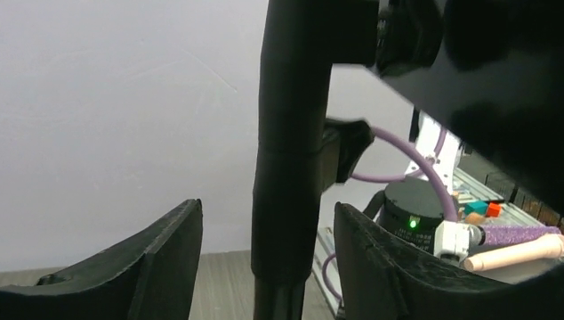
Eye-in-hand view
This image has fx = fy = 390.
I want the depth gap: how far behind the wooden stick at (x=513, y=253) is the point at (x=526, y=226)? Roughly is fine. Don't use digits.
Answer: Eleven centimetres.
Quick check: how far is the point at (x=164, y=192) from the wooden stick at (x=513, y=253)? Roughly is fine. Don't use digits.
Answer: Fifty-nine centimetres.
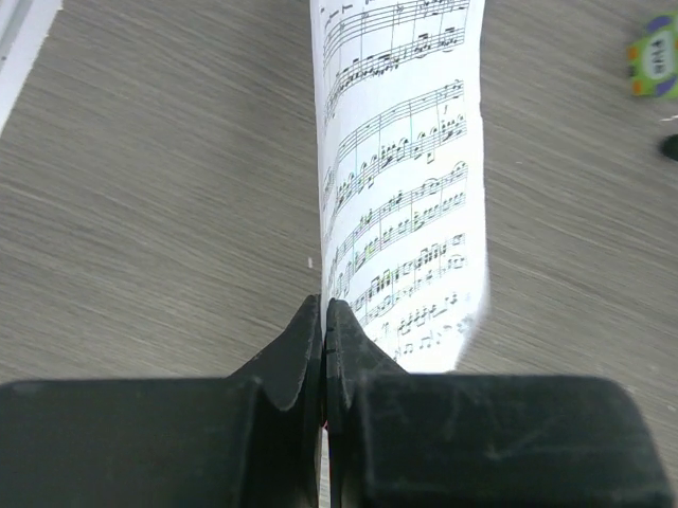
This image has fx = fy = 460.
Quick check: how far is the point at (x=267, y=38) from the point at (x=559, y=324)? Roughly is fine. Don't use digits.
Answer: Twenty-eight centimetres.
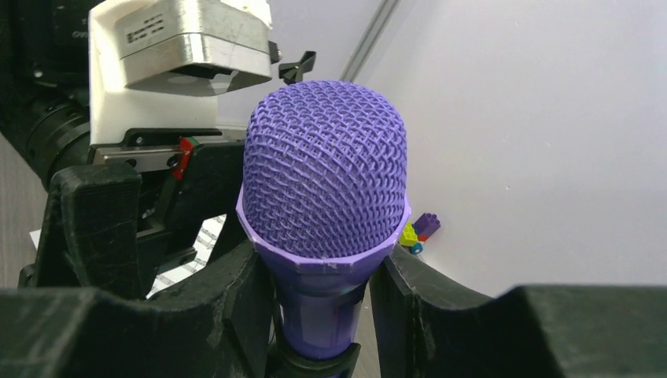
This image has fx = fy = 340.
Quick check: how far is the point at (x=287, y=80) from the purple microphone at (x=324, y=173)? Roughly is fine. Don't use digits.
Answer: Fifty-six centimetres.
